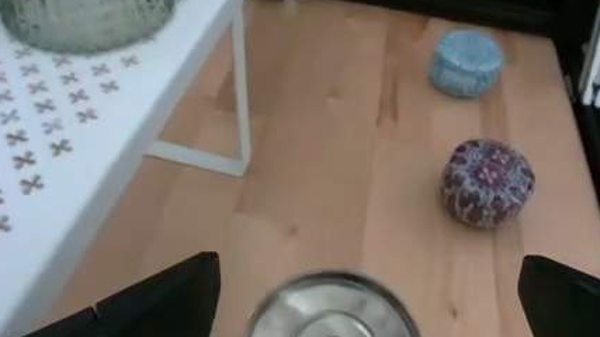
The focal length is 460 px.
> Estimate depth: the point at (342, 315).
It's roughly 19.3 cm from the lens.
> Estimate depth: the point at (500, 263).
It's roughly 31.5 cm from the lens.
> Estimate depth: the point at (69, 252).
It's roughly 13.6 cm from the lens.
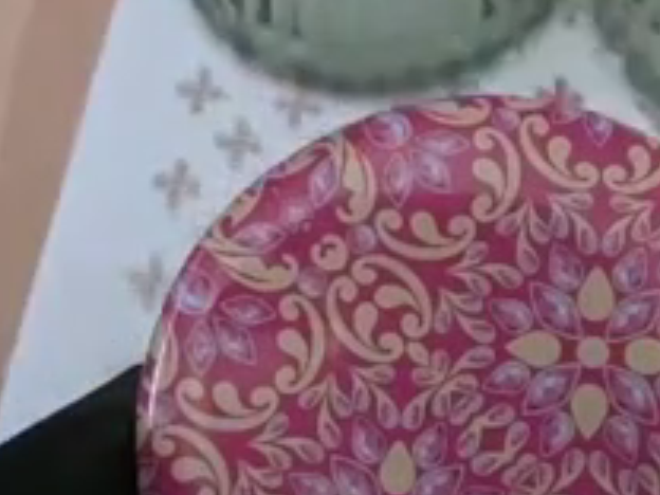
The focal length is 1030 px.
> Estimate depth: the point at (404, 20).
It's roughly 15.1 cm from the lens.
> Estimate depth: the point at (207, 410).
It's roughly 8.6 cm from the lens.
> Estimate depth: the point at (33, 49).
It's roughly 35.0 cm from the lens.
